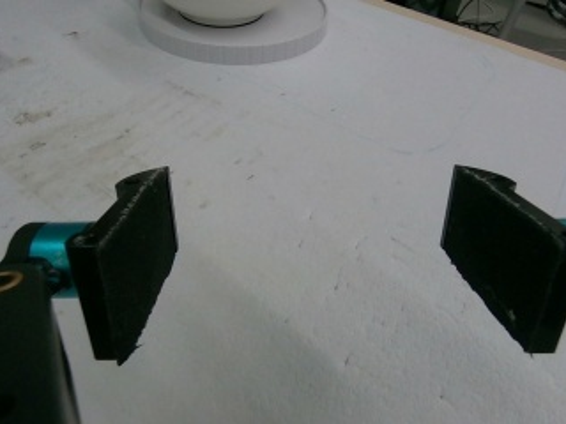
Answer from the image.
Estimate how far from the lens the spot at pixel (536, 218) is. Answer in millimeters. Roughly 80 millimeters.
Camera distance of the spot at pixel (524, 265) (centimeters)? Close to 8.2 centimeters.
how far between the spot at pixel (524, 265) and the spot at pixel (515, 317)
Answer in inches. About 0.5 inches, straight-line.
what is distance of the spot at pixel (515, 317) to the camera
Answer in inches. About 3.3 inches.
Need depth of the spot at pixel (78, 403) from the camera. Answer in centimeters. It's roughly 13.1 centimeters from the lens.
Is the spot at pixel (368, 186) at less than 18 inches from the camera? yes
